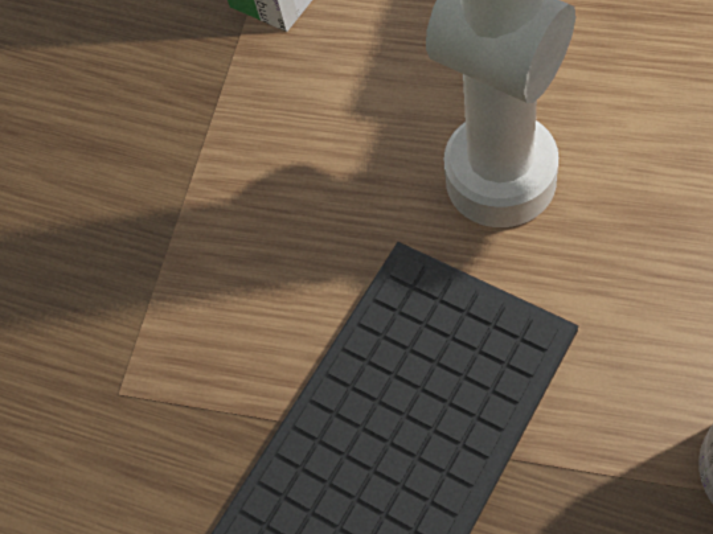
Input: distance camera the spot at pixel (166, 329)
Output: 67.1 centimetres.
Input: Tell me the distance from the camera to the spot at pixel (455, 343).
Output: 62.2 centimetres.
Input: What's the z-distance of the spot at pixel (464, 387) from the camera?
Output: 60.8 centimetres.
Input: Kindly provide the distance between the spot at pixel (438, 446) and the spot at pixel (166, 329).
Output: 19.9 centimetres.
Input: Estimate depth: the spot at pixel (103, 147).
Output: 74.7 centimetres.
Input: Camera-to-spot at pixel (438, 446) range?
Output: 59.4 centimetres.
